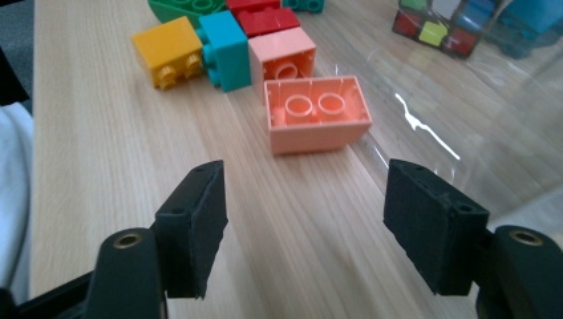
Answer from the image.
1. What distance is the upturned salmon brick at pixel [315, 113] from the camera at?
Estimated at 14.2 centimetres.
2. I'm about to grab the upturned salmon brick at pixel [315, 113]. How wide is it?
Around 4.7 centimetres across.
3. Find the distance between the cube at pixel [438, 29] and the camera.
I'd estimate 18.9 centimetres.
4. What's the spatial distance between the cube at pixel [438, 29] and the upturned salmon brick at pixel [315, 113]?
Roughly 11.7 centimetres in a straight line.
